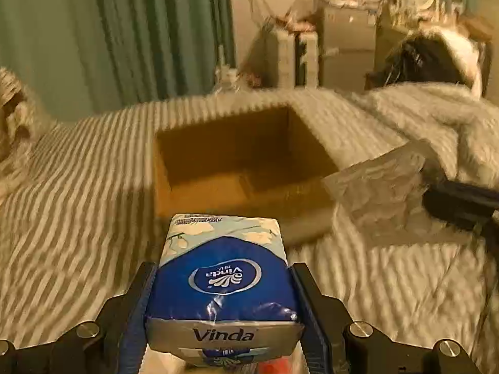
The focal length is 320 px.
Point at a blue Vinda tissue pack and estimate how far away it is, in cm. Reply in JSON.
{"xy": [222, 300], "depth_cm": 9.0}
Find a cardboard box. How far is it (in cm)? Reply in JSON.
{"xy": [255, 162], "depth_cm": 52.9}
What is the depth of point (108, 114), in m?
0.78
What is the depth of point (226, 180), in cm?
51.4
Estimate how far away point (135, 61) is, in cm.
216.5
